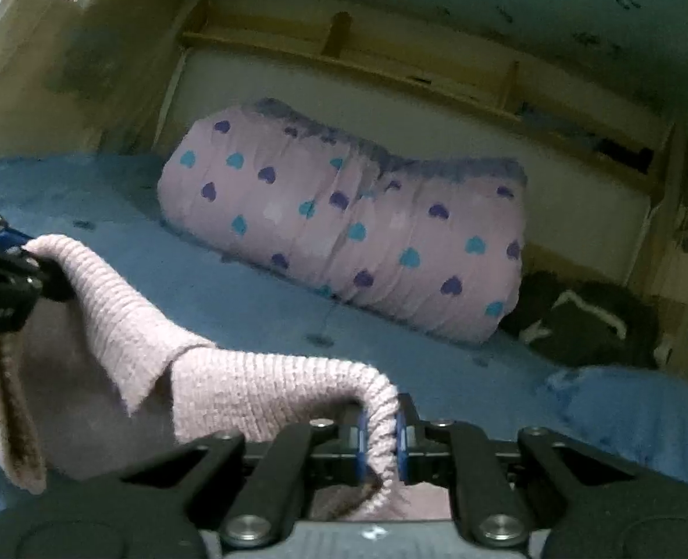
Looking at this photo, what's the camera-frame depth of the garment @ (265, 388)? Roughly 14.1cm
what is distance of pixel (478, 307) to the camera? Roughly 86.3cm
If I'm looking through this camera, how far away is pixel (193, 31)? Roughly 148.0cm
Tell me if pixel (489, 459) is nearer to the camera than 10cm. Yes
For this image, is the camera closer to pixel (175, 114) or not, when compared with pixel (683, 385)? No
